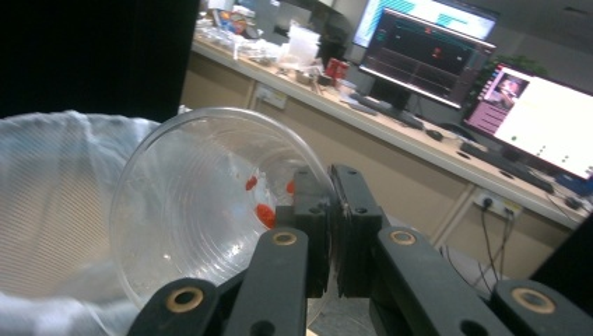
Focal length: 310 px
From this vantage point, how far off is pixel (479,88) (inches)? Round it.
59
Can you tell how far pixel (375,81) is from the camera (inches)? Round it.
67
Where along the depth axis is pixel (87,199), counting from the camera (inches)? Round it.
12
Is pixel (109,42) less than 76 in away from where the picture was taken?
yes
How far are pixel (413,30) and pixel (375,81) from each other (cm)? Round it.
31
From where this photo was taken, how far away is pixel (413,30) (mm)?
1513
